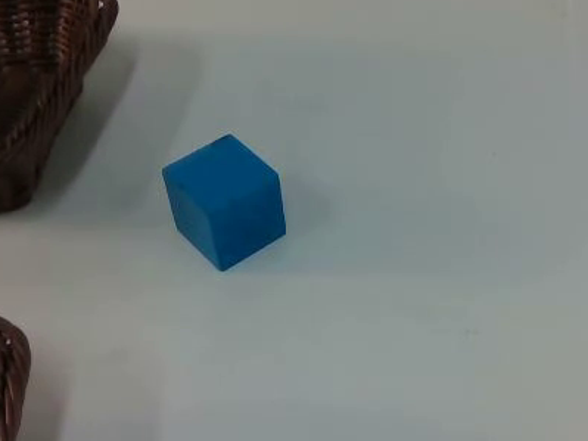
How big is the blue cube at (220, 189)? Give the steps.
True size ≈ 6.8 cm
Endpoints: (197, 149), (256, 251)
Size in the image = √((256 − 197)² + (251 − 149)²) = 118 px
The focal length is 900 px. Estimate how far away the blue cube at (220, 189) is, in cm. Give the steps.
Distance from the camera = focal length × true size / size in the image = 900 × 6.8 / 118 = 51.9 cm
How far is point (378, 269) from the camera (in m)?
0.521
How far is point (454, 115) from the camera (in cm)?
60.9
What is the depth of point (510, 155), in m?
0.579
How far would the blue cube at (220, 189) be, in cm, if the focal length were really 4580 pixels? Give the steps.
Distance from the camera = focal length × true size / size in the image = 4580 × 6.8 / 118 = 263.9 cm
